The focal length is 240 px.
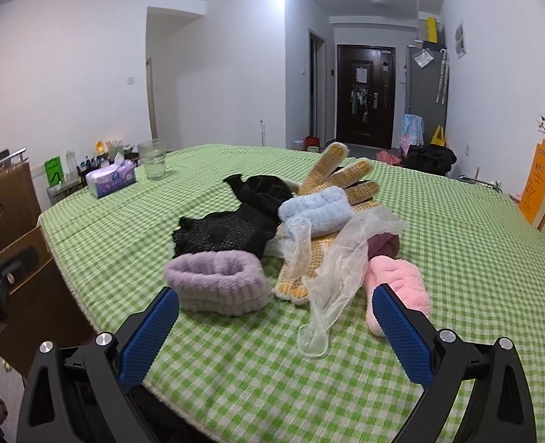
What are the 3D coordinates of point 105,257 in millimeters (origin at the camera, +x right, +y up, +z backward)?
(-258, -57, -302)

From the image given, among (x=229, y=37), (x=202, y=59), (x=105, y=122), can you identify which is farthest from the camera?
(x=202, y=59)

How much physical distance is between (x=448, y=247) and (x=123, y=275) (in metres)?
0.48

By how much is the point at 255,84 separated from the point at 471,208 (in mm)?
2984

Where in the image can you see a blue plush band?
(317, 208)

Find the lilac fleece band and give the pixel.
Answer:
(217, 282)

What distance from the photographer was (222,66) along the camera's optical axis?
281.8 cm

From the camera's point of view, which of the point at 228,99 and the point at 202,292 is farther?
the point at 228,99

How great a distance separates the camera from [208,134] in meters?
3.45

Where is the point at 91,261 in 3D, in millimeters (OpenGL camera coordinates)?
(-282, -63, -293)

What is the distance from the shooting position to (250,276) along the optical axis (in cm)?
20.9

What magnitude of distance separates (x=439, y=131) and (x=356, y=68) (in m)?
2.50

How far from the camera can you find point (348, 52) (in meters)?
3.69

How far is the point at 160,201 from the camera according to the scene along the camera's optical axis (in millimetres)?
478

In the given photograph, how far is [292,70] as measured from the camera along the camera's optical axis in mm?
2649

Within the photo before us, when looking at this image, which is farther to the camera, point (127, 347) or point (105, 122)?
point (105, 122)

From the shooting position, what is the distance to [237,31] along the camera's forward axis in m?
2.47

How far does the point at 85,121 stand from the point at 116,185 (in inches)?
86.18

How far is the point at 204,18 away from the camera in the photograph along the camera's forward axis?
8.321ft
